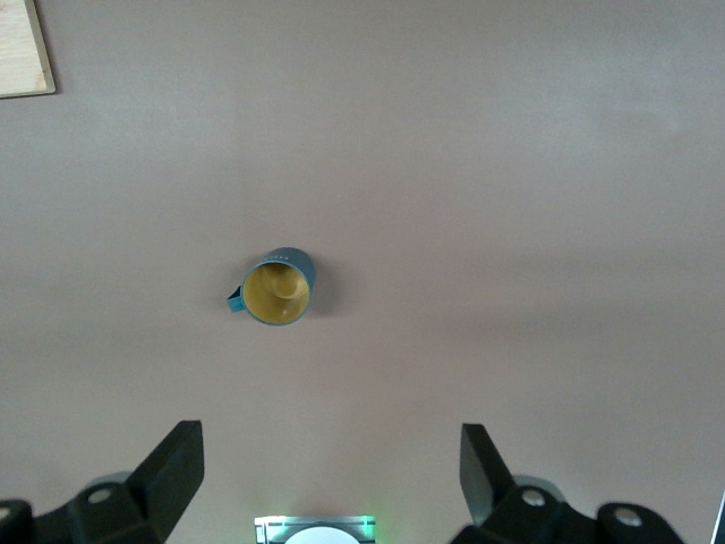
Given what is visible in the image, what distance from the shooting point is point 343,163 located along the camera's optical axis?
22.67 inches

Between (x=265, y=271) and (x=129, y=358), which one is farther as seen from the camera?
(x=129, y=358)

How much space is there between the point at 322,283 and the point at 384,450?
28.9 cm

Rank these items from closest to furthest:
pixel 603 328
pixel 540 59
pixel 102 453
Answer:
pixel 540 59 < pixel 603 328 < pixel 102 453

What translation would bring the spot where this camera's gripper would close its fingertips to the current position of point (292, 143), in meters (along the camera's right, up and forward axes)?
(-0.083, 0.229, 0.404)

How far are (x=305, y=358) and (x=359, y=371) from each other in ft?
0.271

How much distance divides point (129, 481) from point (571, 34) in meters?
0.637

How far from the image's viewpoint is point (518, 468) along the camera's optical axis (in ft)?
2.308

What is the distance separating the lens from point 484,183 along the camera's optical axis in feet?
1.918

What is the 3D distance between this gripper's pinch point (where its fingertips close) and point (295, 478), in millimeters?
610

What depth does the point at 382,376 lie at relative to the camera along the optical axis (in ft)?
2.155

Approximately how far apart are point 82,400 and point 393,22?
69.5 centimetres

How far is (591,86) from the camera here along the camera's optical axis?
55.5 centimetres

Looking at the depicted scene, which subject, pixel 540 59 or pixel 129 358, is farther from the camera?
pixel 129 358

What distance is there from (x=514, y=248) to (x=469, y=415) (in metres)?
0.266

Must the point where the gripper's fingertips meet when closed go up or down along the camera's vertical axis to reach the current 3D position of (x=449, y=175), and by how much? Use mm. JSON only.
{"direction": "up", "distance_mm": 191}

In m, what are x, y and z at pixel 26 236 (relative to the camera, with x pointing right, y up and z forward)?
(-0.463, 0.051, 0.593)

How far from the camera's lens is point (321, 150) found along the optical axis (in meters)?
0.571

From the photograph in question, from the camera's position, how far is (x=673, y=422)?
0.685 metres

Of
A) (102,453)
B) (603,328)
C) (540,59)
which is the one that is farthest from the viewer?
(102,453)

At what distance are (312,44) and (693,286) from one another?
62.5 cm

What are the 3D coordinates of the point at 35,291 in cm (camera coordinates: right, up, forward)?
(-46.6, -2.6, 61.3)

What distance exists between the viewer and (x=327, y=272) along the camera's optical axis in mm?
614

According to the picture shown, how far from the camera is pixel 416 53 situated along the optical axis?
1.778 ft

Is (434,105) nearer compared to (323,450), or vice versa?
(434,105)

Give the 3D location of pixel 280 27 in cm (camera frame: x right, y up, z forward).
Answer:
(-10.4, 30.1, 53.2)

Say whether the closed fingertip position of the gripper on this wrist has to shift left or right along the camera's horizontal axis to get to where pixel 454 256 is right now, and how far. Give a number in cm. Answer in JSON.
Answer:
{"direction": "right", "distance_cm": 13.5}
